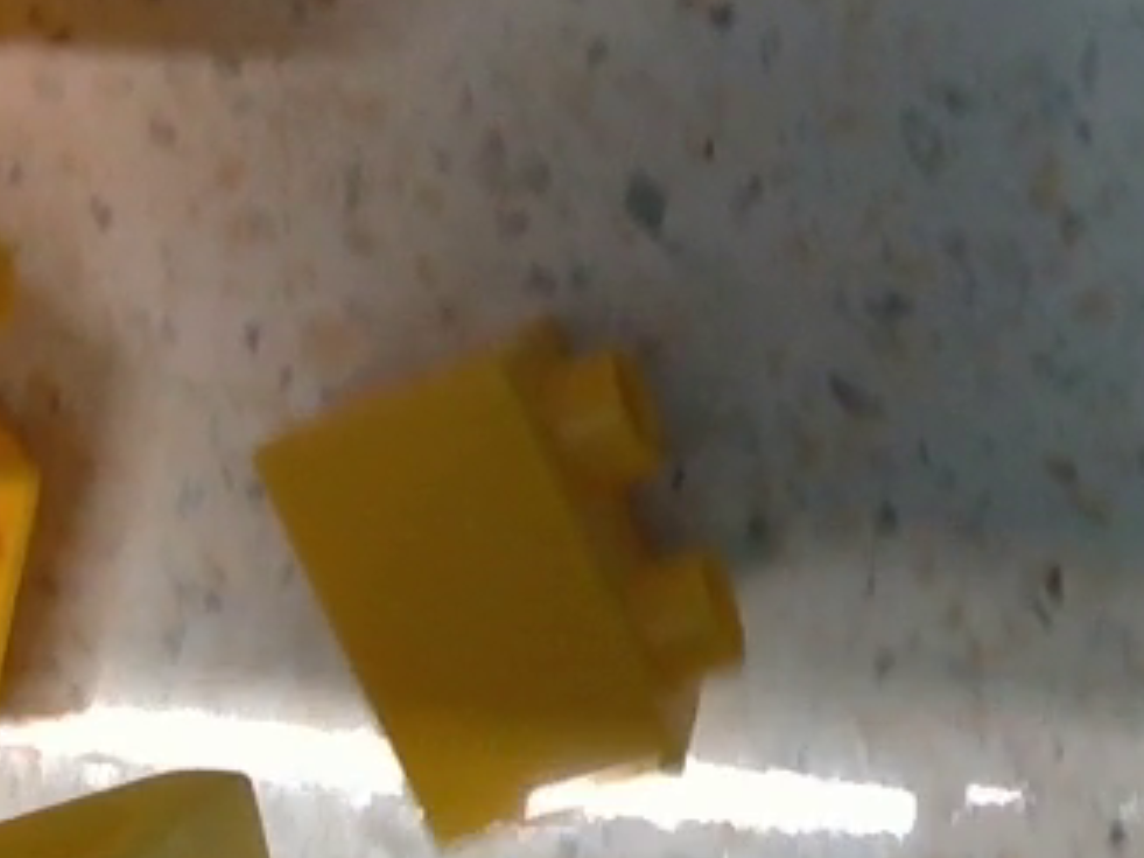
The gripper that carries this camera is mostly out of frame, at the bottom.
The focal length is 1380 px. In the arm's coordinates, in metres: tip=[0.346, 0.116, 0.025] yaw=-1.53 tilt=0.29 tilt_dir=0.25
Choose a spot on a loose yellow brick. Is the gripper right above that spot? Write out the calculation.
Loose yellow brick: at (502, 579)
Spot straight below the gripper: (778, 729)
Offset right in the image ≈ -0.017 m
Offset up in the image ≈ 0.018 m
Image right, in the arm's axes = (cos(yaw), sin(yaw)) = (cos(-1.53), sin(-1.53)) = (0.041, -0.999)
Image up, in the arm's axes = (-sin(yaw), cos(yaw)) = (0.999, 0.041)
Move = offset right × image right + offset up × image up = -0.017 × (0.041, -0.999) + 0.018 × (0.999, 0.041) = (0.017, 0.018) m
Goal = tip + move = (0.346, 0.116) + (0.017, 0.018) = (0.363, 0.134) m
Distance to move = √(0.017² + 0.018²) = 0.025 m
Lined up (within 0.02 m)? 0.025 ≥ 0.02, so no
